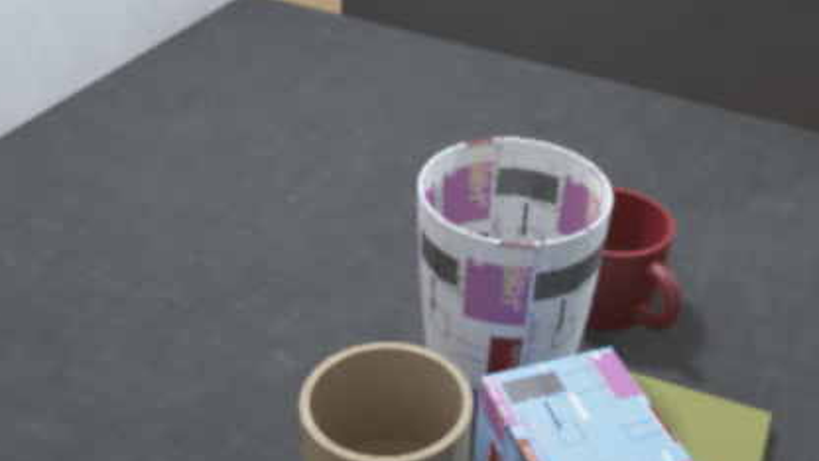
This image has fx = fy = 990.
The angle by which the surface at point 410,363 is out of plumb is 0 degrees.
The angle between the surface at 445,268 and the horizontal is 88 degrees.
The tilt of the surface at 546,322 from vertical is 3 degrees.
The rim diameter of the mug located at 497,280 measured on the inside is 9.7 cm.
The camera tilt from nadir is 55 degrees.
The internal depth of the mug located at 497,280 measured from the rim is 12.1 cm.
